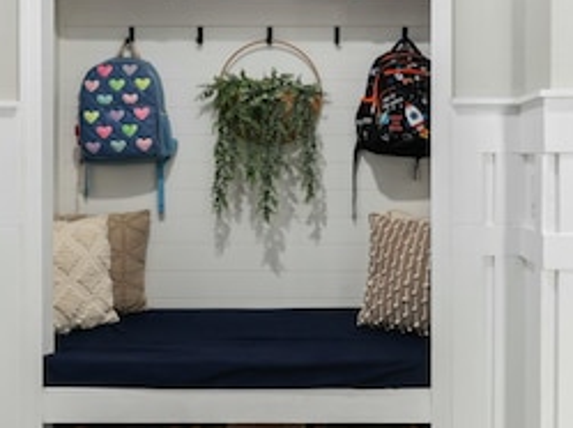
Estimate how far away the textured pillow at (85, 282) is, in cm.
215.4
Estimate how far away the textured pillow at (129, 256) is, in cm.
237.3
